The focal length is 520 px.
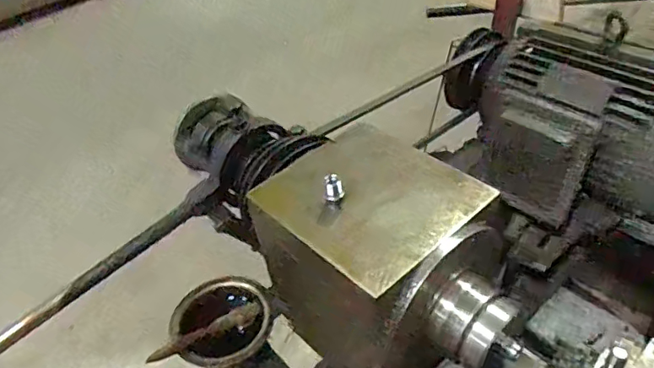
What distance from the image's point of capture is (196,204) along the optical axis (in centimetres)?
60.5

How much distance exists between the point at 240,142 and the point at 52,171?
0.783 feet

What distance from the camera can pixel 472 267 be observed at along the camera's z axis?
68.1 centimetres

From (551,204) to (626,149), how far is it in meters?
0.10

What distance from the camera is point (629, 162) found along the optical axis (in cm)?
56.4

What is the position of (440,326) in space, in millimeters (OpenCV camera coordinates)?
(92, 115, 417)

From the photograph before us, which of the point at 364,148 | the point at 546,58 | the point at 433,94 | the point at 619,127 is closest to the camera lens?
the point at 364,148

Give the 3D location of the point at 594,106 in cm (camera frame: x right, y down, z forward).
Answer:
(30.5, -8.8, 58.8)

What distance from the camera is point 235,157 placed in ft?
2.04

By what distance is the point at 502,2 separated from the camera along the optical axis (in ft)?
2.96

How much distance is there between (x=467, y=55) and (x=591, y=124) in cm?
23.9

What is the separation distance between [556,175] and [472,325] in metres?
0.27

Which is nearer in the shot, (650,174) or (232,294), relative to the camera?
(650,174)

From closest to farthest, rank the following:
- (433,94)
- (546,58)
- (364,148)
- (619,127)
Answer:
(364,148) → (619,127) → (546,58) → (433,94)

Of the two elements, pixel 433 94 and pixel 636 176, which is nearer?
pixel 636 176

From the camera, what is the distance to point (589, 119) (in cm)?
56.8

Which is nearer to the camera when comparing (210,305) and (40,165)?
(40,165)

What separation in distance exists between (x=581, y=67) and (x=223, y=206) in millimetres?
461

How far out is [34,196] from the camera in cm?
66.2

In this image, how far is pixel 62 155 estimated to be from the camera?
668mm

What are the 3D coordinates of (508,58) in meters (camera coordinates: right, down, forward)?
(0.240, -0.165, 0.682)

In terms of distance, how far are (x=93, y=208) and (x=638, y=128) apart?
0.72 m

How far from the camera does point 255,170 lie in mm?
640
